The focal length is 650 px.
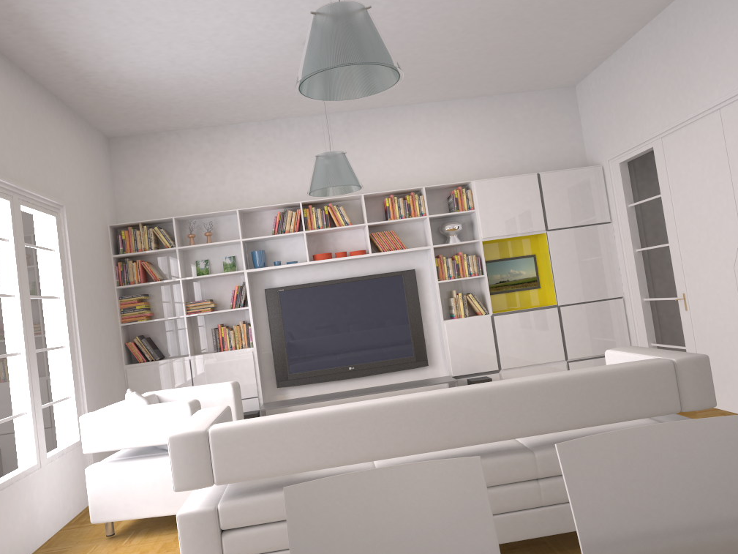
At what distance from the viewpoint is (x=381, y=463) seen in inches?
128

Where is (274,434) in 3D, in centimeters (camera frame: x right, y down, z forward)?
(-43, 72, 299)

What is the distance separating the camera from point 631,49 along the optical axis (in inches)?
245

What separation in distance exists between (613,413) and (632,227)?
4.12 m

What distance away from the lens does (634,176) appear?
22.8ft

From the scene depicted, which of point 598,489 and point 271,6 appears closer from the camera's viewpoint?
point 598,489

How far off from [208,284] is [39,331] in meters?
2.31

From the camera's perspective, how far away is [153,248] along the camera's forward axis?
6.82 meters

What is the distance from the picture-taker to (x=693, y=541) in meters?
1.54

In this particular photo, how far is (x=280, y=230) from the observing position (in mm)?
6914

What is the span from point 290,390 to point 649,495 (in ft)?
18.9

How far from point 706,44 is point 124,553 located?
559 centimetres

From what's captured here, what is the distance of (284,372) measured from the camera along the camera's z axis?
6991 mm

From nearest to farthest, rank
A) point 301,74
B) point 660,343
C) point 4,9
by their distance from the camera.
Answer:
point 301,74 < point 4,9 < point 660,343

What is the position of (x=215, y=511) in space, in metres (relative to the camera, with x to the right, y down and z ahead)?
(-0.70, 1.06, 2.97)

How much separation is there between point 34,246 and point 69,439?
156 centimetres

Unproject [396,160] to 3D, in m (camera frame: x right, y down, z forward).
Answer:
(0.32, -1.33, 7.37)

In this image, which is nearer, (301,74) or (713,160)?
(301,74)

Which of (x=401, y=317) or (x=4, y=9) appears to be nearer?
(x=4, y=9)

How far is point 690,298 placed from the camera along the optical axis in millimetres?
5837

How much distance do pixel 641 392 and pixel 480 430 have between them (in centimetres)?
81

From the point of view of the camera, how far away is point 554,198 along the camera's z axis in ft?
23.2

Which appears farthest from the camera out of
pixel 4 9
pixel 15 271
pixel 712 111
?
pixel 712 111
